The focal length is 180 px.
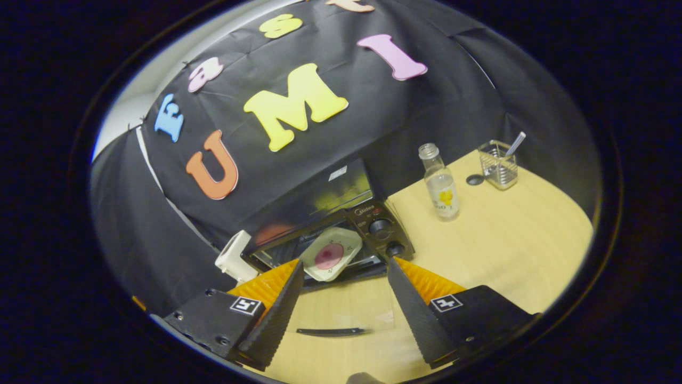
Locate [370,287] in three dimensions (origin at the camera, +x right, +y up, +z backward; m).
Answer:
(0.061, -0.221, -0.312)

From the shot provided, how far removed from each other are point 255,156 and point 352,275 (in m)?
0.61

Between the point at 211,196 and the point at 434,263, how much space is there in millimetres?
929

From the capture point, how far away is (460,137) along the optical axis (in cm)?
54.2

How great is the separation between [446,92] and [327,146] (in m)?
0.56

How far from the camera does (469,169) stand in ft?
1.44

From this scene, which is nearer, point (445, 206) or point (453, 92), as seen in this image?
point (445, 206)

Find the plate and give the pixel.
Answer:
(330, 255)

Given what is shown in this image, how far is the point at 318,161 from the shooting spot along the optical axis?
0.64 m

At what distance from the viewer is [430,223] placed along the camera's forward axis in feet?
1.22

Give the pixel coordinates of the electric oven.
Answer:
[341,234]

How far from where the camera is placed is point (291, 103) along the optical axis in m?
0.55

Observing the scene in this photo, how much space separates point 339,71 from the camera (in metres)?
0.48

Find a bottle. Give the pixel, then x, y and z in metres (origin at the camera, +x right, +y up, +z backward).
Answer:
(440,183), at (0.200, 0.029, -0.300)

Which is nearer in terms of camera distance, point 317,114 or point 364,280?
point 364,280

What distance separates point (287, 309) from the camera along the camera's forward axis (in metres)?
0.09

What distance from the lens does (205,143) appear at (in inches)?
22.05

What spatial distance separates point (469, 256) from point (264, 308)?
1.097ft

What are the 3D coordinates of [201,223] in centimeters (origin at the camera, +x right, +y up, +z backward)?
(-83.4, -18.4, -74.3)

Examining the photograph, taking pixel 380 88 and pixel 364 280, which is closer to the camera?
pixel 364 280
